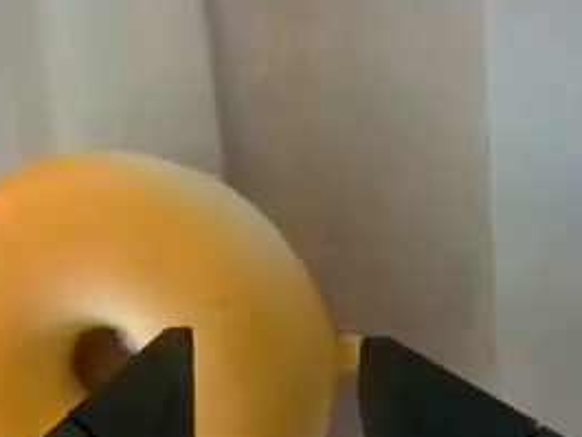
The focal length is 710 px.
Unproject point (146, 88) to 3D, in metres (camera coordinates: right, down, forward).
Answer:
(-0.030, -0.027, 0.146)

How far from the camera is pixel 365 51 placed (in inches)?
5.54

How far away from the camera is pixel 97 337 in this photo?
0.437ft

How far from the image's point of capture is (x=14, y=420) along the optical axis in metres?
0.12

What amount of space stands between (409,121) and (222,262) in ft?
0.16

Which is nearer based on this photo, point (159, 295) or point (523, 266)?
point (159, 295)

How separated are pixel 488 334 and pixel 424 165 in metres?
0.04

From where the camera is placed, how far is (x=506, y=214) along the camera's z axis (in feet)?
0.46

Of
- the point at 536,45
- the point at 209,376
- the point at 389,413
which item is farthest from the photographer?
the point at 536,45

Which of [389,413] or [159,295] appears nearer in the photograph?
[389,413]

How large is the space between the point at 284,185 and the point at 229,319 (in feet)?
0.12

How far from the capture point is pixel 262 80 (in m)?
0.14

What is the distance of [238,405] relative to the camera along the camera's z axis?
117 millimetres

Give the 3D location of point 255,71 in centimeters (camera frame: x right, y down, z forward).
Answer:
(-0.7, -2.9, 14.3)

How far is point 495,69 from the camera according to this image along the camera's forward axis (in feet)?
0.45

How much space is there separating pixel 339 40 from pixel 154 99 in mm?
39

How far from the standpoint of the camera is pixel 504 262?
0.14 meters
